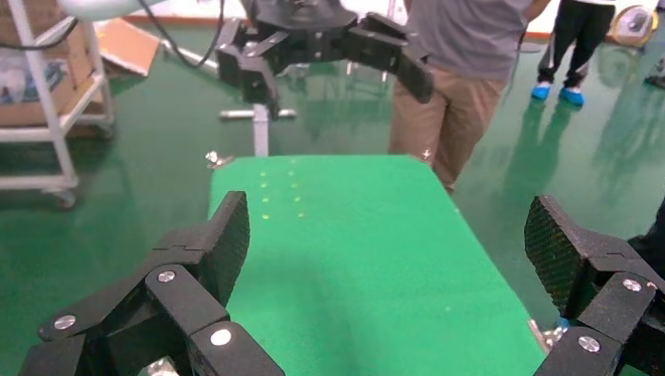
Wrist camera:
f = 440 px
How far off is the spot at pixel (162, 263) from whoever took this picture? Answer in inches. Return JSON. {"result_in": 4.3}
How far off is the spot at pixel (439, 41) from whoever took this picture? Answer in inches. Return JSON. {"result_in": 43.3}
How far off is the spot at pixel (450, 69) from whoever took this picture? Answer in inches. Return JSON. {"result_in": 44.7}
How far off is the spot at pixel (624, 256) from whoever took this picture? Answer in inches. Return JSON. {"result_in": 4.2}
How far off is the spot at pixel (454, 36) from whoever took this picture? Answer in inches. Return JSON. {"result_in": 42.2}
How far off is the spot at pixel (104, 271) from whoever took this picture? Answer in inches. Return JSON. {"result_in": 57.3}
